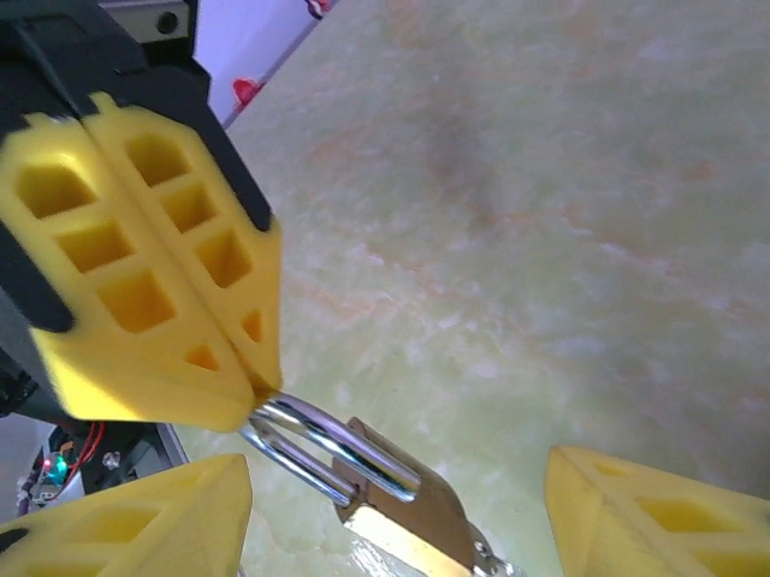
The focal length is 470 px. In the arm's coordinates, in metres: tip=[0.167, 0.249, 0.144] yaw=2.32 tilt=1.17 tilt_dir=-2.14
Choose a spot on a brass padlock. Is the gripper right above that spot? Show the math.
Brass padlock: at (426, 531)
Spot straight below the gripper: (403, 475)
Offset right in the picture ≈ -0.010 m (measured parallel to the ground, though from here the point appears right of the landing spot)
Offset up in the picture ≈ -0.005 m
Picture right, in the arm's axes = (cos(yaw), sin(yaw)) = (cos(2.32), sin(2.32)) = (-0.681, 0.732)
Picture up, in the arm's axes = (-sin(yaw), cos(yaw)) = (-0.732, -0.681)
Move = offset right · picture right + offset up · picture up = -0.010 · (-0.681, 0.732) + (-0.005) · (-0.732, -0.681) = (0.010, -0.004) m
New position = tip + move = (0.167, 0.249) + (0.010, -0.004) = (0.177, 0.245) m
Distance to move = √(0.010² + (-0.004)²) = 0.011 m
Lined up (within 0.02 m)? 0.011 < 0.02, so yes
